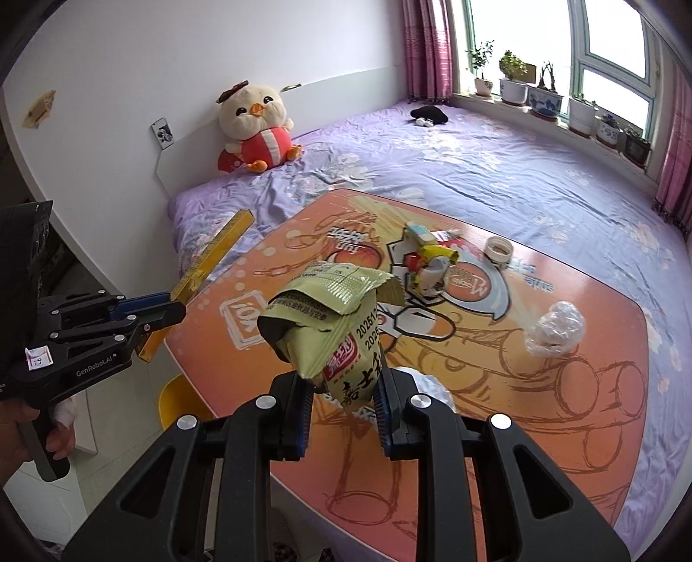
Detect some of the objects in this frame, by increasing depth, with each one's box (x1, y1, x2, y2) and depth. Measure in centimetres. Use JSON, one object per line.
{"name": "yellow snack wrapper", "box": [257, 262, 404, 410], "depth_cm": 7.9}
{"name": "white crumpled plastic", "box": [525, 301, 586, 357], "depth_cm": 17.9}
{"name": "white crumpled plastic", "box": [394, 367, 456, 413], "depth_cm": 18.1}
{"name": "yellow snack wrapper", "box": [418, 245, 459, 265], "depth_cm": 27.8}
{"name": "tape roll", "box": [484, 236, 513, 265], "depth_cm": 30.6}
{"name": "plush chicken toy", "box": [217, 81, 302, 173], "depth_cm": 95.8}
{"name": "black plush toy", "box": [410, 105, 449, 125], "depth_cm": 127.6}

